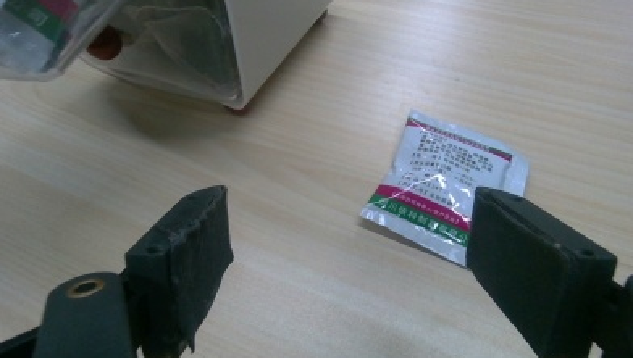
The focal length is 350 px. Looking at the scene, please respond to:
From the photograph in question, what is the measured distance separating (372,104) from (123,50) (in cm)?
14.5

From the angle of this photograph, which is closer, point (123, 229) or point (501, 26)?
point (123, 229)

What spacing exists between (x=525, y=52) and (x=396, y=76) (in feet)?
0.351

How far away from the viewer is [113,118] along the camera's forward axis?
21.7 cm

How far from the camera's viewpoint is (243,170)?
19.2 centimetres

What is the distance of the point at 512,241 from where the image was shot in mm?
79

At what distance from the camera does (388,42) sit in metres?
0.270

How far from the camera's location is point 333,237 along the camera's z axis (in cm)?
16.8

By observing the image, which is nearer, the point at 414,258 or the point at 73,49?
the point at 73,49

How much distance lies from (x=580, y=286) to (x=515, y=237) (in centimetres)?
1.6

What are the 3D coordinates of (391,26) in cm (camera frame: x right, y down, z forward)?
(6.1, -12.4, 28.5)

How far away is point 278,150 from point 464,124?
0.375 feet

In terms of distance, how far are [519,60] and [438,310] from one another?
205 millimetres

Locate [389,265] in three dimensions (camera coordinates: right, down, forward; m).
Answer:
(0.033, 0.039, 0.159)

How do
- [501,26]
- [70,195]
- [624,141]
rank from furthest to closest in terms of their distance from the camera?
[501,26] > [624,141] > [70,195]

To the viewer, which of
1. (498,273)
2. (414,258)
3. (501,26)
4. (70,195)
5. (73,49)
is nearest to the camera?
(498,273)

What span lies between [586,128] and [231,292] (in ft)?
0.747

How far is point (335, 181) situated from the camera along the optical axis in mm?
188

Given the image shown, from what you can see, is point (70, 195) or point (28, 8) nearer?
point (28, 8)

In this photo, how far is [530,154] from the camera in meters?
0.201

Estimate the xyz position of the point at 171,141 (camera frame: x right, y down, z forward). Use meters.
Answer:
(-0.085, -0.022, 0.206)

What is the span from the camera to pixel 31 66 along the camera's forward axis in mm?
99

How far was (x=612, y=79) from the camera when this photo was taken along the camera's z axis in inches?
9.60
